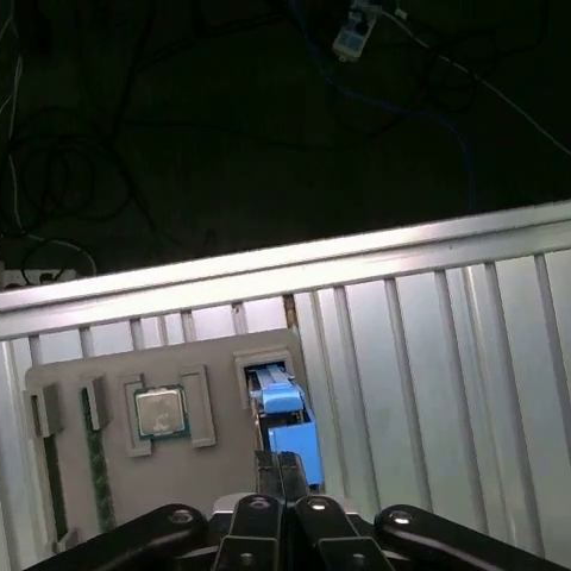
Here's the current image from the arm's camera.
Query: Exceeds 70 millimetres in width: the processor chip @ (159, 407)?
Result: No
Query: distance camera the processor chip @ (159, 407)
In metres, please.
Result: 0.340 metres
